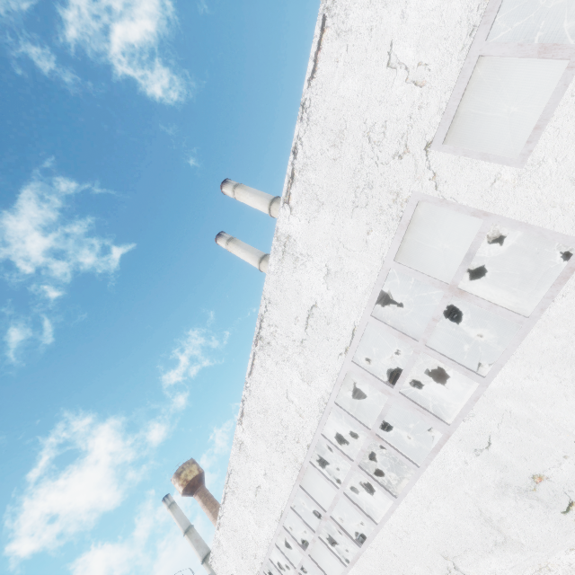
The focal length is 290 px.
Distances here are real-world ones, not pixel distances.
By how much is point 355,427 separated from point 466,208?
2551 cm

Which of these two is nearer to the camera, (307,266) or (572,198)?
(572,198)

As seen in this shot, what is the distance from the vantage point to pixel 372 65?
4.90 meters

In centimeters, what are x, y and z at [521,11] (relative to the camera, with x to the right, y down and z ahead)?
(696, -821, 855)

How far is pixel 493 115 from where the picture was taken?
15828 mm

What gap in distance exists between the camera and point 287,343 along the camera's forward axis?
7844mm

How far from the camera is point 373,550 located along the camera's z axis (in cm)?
773

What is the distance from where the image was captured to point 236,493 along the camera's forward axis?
1189cm

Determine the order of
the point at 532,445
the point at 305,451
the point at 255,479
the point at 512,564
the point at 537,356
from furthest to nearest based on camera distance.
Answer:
the point at 255,479, the point at 305,451, the point at 512,564, the point at 532,445, the point at 537,356

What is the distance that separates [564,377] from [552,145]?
3.34 m

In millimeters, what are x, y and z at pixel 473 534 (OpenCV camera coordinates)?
(3779, 4999, 5828)

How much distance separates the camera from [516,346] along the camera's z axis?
4633 mm

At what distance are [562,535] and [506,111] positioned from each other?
69.3 feet

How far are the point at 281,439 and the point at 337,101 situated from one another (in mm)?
9161

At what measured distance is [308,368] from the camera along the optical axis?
759 cm

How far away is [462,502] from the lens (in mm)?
5820

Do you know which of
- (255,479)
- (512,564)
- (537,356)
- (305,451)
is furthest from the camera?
(255,479)

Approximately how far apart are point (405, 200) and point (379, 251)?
102 cm

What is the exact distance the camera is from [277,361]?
8.30 metres

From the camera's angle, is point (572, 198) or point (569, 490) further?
point (569, 490)

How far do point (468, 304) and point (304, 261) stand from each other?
12.9 m

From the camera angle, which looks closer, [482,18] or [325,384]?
[482,18]

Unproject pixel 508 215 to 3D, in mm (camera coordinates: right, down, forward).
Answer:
(3280, -1071, 4258)
